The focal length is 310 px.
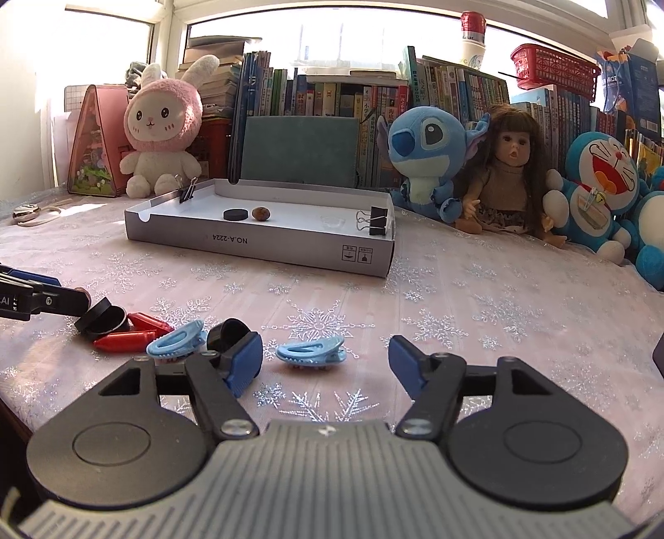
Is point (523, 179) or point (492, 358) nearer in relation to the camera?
point (492, 358)

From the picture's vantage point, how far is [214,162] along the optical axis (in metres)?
0.605

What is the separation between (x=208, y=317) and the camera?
203mm

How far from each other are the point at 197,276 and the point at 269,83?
1.590 feet

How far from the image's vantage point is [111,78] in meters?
0.590

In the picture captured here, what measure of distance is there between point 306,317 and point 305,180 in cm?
37.6

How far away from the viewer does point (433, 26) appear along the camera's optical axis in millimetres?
617

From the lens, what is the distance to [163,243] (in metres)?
0.305

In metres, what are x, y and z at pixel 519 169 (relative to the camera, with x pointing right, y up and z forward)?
(0.325, 0.160, 0.435)

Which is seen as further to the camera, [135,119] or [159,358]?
[135,119]

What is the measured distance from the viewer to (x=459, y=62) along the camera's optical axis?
1.907ft

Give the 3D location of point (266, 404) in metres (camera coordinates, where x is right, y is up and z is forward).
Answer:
(-0.031, -0.071, 0.143)

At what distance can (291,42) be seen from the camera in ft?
2.458

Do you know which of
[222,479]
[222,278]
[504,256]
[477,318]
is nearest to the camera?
[222,479]

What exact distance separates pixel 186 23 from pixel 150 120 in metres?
0.588

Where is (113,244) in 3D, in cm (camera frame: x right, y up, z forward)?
(-25.1, 2.3, 30.1)

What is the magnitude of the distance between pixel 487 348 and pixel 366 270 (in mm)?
126

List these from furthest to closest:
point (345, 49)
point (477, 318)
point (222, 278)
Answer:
point (345, 49)
point (222, 278)
point (477, 318)

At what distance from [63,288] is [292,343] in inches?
6.26

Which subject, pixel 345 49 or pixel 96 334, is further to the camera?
pixel 345 49

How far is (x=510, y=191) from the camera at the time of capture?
1.475 ft

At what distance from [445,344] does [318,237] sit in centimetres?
14.0

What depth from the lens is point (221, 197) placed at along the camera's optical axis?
501 millimetres
